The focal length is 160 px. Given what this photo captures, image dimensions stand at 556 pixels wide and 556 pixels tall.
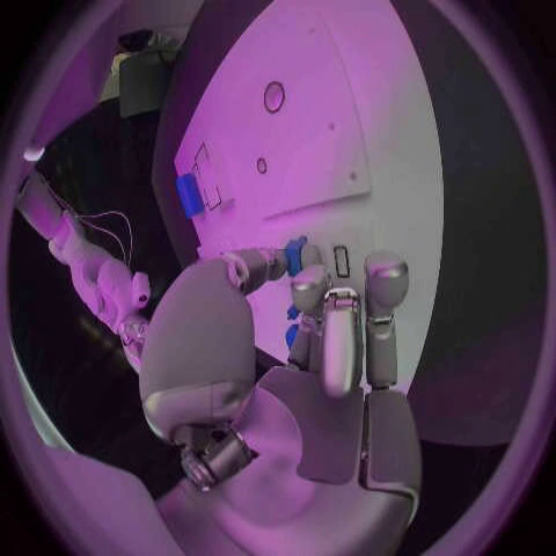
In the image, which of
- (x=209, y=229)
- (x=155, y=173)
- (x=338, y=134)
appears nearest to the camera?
(x=338, y=134)

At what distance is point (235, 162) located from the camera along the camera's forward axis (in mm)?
155

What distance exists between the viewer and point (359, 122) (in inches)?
2.93

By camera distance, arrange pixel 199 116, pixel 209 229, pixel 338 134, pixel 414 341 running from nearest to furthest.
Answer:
pixel 338 134 < pixel 414 341 < pixel 199 116 < pixel 209 229

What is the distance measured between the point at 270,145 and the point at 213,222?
6.49 inches

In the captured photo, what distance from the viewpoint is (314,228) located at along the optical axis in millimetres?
130

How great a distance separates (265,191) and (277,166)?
1.01 inches

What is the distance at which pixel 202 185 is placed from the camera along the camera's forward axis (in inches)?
8.04

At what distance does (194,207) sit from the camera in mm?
230

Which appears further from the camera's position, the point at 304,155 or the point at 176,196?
the point at 176,196

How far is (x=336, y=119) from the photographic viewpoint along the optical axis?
0.079 meters

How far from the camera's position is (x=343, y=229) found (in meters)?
0.113

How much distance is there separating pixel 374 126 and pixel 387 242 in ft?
0.212

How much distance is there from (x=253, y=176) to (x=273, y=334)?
0.202 meters

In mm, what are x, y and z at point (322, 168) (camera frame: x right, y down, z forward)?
(30, -62, 100)

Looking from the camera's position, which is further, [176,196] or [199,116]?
[176,196]

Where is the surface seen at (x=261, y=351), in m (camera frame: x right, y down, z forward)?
(-0.045, 0.141, 0.348)

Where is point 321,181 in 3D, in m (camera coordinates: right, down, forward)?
(0.030, -0.056, 0.105)

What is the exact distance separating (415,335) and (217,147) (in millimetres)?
267

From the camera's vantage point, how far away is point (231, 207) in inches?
7.73

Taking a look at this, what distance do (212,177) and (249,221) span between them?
6.7cm

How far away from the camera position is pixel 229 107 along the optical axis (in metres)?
0.126

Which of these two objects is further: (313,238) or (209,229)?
(209,229)
